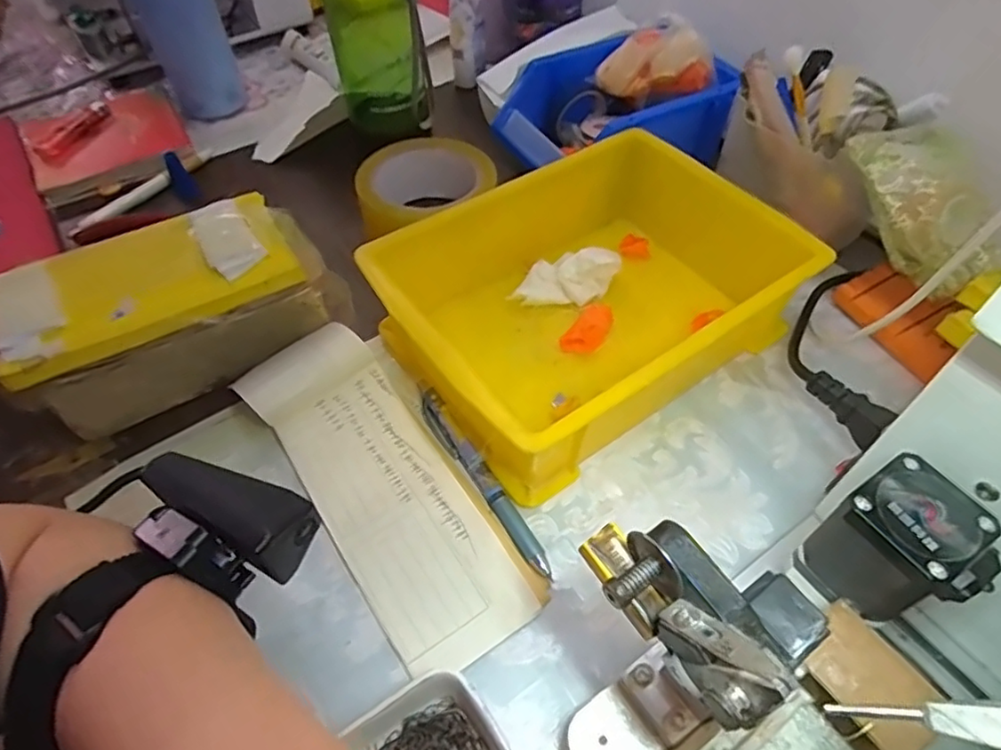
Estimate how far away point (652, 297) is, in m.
0.364
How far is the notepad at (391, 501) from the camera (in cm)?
34.4
